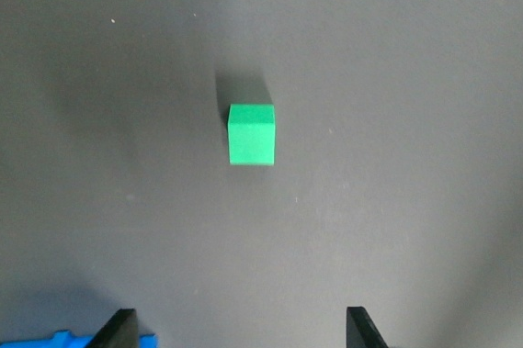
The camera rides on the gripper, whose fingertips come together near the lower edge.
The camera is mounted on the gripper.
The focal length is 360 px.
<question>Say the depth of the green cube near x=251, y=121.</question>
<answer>264 mm.</answer>
